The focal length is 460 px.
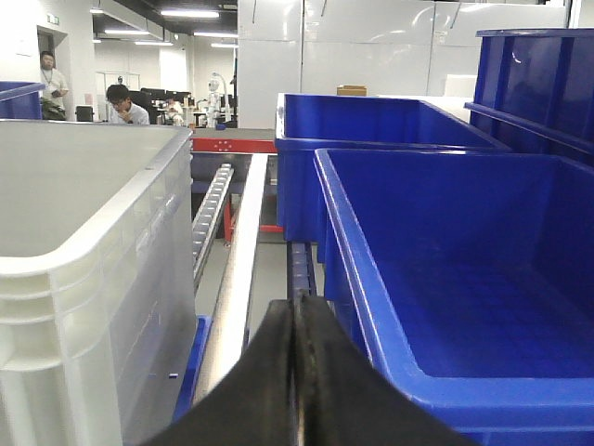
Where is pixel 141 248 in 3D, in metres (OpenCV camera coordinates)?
(-0.096, 0.027, 0.282)

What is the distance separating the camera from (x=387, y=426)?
2.68 inches

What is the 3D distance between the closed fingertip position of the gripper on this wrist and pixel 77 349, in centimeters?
13.9

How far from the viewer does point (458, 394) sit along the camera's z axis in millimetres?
211

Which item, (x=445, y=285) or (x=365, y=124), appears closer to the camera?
(x=445, y=285)

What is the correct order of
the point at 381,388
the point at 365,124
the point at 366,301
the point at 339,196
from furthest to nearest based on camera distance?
the point at 365,124
the point at 339,196
the point at 366,301
the point at 381,388

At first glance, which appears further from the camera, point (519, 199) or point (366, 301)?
point (519, 199)

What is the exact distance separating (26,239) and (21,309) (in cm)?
32.3

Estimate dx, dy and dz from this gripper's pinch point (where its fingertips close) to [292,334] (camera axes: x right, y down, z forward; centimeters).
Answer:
(-0.2, -0.1, -1.7)

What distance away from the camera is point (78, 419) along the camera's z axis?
21.9 cm

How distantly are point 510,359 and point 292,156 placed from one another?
377 mm

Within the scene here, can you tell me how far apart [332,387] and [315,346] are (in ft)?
0.052

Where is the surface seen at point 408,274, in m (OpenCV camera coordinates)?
(0.154, 0.098, 0.649)

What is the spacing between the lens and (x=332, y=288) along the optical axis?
1.670 feet

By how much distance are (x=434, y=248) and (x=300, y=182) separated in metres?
0.219

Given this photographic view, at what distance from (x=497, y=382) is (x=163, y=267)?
0.783 ft

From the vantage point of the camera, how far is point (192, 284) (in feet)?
1.633

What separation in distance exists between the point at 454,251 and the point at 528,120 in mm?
332

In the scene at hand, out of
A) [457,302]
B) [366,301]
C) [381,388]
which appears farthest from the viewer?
[457,302]

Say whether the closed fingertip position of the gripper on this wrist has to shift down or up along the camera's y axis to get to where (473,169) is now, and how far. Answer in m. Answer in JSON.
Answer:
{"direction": "up", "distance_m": 0.079}

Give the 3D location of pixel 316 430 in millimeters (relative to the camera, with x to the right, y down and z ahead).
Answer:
(3, 40, 82)

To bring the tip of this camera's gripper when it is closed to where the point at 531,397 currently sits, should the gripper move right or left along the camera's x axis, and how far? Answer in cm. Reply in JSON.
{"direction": "right", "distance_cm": 10.6}

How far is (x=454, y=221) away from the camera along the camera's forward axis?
663 mm

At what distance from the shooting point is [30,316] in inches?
7.44

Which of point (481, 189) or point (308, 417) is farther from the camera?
point (481, 189)

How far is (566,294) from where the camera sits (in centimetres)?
60.4

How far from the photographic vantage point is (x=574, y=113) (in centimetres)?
70.5
